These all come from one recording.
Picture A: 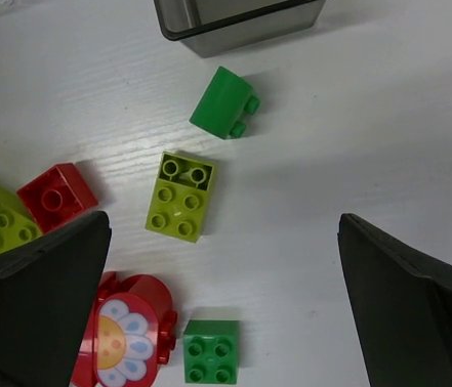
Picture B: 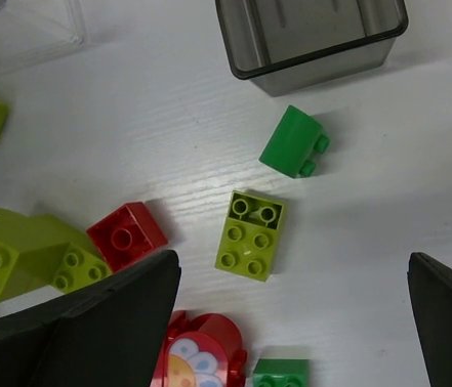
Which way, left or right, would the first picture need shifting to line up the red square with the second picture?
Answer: Right
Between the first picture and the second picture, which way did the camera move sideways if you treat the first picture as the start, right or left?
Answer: Left
